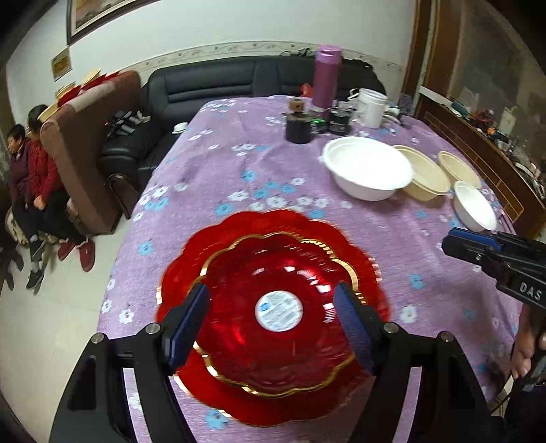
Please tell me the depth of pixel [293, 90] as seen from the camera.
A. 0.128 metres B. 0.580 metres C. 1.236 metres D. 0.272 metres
C. 1.236 metres
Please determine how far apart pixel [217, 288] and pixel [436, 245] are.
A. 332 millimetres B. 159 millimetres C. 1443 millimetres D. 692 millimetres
A. 332 millimetres
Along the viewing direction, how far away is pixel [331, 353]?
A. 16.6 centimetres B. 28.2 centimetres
A. 16.6 centimetres
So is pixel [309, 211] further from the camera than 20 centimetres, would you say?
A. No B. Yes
B. Yes
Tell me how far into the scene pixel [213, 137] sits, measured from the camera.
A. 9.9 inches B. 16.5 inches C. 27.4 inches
B. 16.5 inches
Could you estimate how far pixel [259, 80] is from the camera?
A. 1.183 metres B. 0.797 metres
A. 1.183 metres
